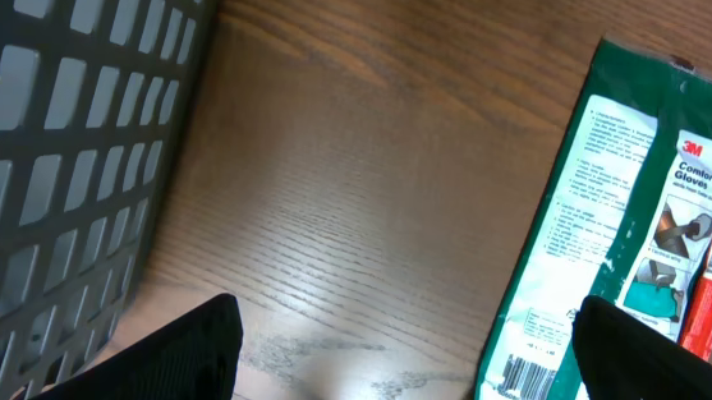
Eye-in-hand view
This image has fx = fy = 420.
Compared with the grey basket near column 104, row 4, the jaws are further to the right in the image.
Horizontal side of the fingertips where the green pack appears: right
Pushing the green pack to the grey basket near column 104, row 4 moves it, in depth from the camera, closer
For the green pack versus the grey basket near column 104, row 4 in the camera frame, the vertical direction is down.
